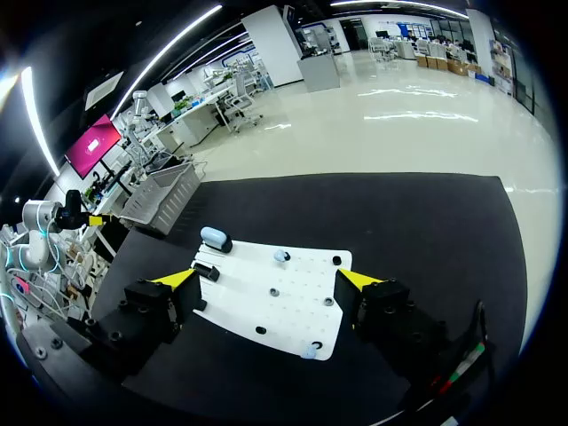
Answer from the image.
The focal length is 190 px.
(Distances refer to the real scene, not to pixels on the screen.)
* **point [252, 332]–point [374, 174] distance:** 35.9 cm
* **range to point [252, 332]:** 22.4 cm
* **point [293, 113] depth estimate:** 280.7 cm
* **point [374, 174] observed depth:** 33.9 cm
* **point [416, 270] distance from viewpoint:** 19.6 cm
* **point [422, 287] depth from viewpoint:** 17.6 cm
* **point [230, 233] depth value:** 38.1 cm
